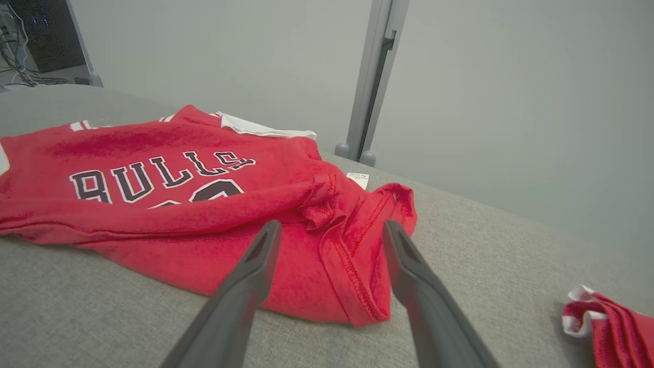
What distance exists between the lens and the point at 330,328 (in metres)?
0.151

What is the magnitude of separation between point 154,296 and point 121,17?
0.956 m

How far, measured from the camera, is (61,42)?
134.2 cm

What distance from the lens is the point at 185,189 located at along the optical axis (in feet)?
0.734

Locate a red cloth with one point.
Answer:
[608,317]

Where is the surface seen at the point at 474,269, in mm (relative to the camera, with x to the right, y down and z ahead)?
(126, 56, 210)

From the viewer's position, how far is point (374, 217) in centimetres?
21.2

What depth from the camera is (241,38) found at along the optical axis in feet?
2.009

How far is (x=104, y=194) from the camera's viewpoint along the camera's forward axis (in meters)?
0.204

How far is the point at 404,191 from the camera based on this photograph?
25.5 centimetres

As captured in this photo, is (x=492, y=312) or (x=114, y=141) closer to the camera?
(x=492, y=312)

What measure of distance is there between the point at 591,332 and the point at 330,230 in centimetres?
18.2

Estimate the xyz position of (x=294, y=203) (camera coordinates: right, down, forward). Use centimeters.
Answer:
(-2.2, 0.0, 17.7)

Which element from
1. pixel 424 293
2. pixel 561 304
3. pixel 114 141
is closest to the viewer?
pixel 424 293

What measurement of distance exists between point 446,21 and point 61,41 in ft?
6.671

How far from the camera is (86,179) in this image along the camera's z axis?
21.1 centimetres

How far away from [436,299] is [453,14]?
0.561m

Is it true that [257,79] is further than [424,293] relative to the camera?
Yes
